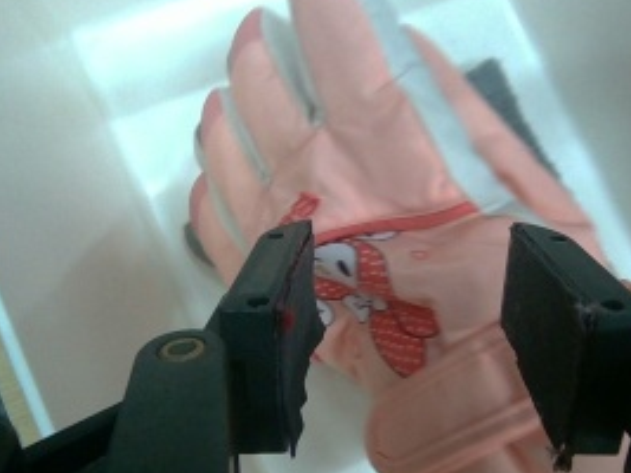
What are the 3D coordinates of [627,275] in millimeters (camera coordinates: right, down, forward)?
(150, 19, 233)

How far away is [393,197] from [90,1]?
187 millimetres

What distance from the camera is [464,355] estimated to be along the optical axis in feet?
0.329

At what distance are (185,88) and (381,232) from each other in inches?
6.41

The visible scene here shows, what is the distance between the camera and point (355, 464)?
21.6 cm

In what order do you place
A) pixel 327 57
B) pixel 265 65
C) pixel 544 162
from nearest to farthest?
pixel 327 57, pixel 265 65, pixel 544 162

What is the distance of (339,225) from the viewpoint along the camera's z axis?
11.7 cm

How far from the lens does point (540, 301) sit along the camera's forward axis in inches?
3.08

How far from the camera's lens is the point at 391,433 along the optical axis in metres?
0.111

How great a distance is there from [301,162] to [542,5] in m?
0.199

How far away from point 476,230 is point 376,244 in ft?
0.070

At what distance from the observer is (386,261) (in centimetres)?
10.8

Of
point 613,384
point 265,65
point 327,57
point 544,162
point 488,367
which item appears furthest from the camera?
point 544,162

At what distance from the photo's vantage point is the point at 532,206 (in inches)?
4.49

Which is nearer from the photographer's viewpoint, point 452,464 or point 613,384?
point 613,384

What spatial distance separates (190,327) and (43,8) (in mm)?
144

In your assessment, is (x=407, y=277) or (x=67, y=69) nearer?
(x=407, y=277)

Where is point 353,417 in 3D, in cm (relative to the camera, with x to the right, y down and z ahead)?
(1.6, 7.8, 21.8)

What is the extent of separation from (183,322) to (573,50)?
0.229 m

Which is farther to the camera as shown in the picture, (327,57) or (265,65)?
(265,65)

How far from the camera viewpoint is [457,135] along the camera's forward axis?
11.6 cm

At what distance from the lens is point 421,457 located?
10.4 cm

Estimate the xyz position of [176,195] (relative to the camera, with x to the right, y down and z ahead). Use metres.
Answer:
(-0.061, -0.018, 0.235)
